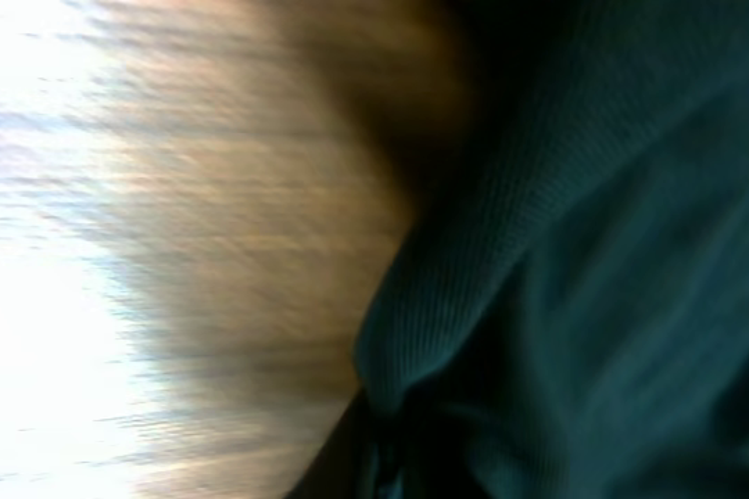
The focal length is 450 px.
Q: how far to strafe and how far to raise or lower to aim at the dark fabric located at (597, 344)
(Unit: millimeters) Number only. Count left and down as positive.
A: (-48, -7)
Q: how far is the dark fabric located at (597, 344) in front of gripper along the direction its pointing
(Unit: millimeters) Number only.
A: 13
